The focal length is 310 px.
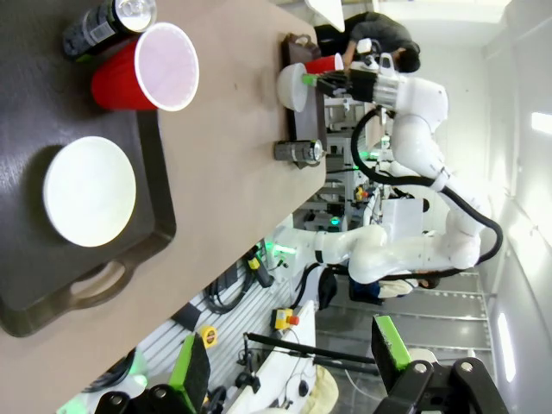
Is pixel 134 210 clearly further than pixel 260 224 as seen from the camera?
No

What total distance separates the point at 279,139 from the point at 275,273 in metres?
0.577

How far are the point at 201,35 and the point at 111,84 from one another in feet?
1.005

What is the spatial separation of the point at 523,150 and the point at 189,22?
473.8 centimetres

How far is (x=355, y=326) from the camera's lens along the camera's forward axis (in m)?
3.607

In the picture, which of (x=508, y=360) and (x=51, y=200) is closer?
(x=51, y=200)

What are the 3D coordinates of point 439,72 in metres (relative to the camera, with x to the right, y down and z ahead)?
(3.067, -2.538, 4.665)

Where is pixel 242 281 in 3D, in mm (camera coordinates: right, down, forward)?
(-90, 231, 1047)

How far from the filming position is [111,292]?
1.217 feet

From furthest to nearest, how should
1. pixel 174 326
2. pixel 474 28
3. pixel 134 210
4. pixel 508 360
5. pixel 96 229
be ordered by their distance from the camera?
pixel 474 28 → pixel 508 360 → pixel 174 326 → pixel 134 210 → pixel 96 229

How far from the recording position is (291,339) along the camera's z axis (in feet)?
4.381

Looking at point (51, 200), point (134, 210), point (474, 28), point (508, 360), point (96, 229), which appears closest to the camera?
point (51, 200)

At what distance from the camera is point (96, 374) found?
38.0cm

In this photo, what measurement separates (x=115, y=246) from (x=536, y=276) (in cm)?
425.6

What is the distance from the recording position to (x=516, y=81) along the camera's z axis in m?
3.304

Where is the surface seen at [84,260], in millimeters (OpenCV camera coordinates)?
(-244, 62, 361)

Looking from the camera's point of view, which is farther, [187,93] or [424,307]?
[424,307]

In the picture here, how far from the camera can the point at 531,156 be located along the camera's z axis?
3088 millimetres

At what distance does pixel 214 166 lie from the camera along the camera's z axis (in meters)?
0.639

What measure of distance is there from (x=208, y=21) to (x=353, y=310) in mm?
3848

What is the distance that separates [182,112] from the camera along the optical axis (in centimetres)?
52.5

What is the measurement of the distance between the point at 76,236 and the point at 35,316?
0.402ft

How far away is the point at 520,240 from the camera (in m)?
3.317
